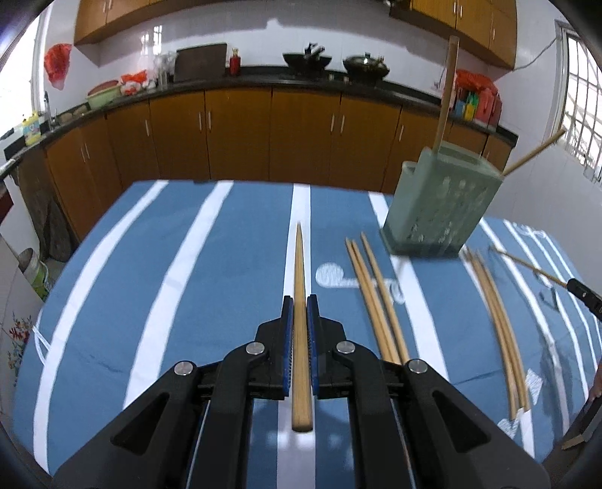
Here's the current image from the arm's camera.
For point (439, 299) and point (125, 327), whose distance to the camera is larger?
Point (439, 299).
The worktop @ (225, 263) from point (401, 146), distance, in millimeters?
I'd say 1432 mm.
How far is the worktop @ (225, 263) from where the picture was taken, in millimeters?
Estimated at 251 mm.
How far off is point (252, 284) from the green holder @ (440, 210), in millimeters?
Close to 230 mm.
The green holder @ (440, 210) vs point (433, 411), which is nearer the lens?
Point (433, 411) sits closer.
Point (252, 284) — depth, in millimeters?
Approximately 234 mm.
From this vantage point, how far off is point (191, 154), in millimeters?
Around 1256 mm.
